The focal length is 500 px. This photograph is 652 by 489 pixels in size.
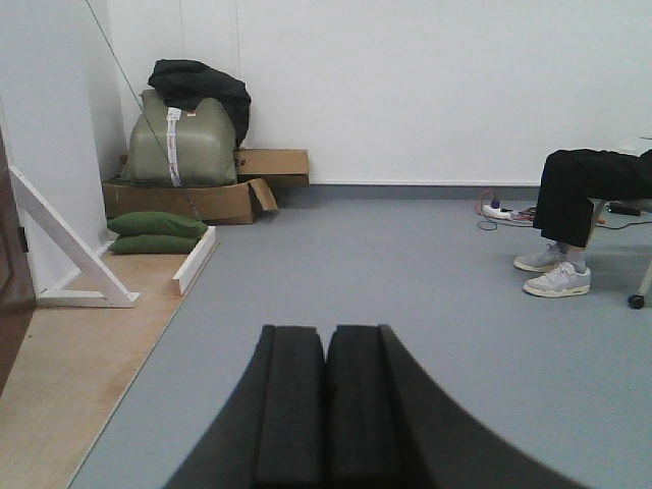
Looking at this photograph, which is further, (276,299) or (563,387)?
(276,299)

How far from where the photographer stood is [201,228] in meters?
2.479

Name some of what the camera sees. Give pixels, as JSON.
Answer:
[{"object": "door", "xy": [11, 276]}]

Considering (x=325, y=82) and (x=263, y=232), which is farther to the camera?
(x=325, y=82)

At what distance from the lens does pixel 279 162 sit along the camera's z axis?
309.0cm

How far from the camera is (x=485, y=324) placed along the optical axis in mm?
1897

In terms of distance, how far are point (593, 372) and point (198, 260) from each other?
5.304 ft

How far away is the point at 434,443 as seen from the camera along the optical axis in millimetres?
83

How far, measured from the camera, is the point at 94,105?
292.6cm

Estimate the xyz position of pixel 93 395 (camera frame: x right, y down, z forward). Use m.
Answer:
(-0.678, 0.490, 1.487)

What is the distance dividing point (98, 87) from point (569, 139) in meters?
2.914

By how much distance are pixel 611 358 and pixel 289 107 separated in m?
2.297

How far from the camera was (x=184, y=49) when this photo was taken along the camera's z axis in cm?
314.6

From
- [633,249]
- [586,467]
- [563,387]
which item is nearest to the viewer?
[586,467]

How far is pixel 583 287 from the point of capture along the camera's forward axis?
213.0 cm

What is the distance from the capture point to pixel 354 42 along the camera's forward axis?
122.10 inches

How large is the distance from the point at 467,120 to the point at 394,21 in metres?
0.761

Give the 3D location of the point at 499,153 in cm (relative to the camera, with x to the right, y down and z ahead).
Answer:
(113.4, -49.0, 330.1)
